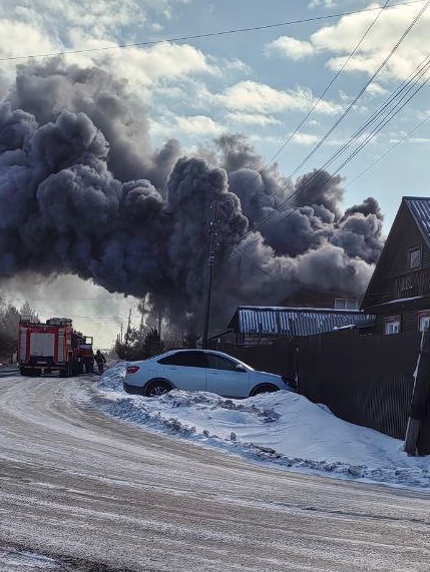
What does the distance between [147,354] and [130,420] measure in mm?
41637

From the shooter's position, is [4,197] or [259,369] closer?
[259,369]

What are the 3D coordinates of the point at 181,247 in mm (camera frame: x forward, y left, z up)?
(57626, 2372, 2549)

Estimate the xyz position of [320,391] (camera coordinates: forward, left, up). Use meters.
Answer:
(18.56, -2.36, -2.39)

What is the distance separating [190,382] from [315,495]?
14.1m

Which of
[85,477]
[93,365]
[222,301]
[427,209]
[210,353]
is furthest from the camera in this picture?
[222,301]

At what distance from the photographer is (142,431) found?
46.8 feet

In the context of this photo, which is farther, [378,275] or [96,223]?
[96,223]

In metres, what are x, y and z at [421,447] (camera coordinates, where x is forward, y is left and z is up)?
(12.37, -3.08, -2.44)

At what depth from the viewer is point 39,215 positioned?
5977 centimetres

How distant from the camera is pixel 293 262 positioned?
62.4m

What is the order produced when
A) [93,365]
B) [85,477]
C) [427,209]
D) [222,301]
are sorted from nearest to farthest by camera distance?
[85,477] < [427,209] < [93,365] < [222,301]

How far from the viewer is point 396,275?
1264 inches

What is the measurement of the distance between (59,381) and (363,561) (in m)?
30.9

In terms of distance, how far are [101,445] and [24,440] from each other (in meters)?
1.12

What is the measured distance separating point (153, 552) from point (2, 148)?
66.9m

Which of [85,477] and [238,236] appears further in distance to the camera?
[238,236]

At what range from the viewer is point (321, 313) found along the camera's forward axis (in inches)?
2047

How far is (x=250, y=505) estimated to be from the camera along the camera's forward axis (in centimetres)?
709

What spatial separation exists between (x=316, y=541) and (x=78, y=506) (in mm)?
2010

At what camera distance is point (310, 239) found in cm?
6724

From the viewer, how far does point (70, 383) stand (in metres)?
33.0

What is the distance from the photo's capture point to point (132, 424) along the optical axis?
51.2ft
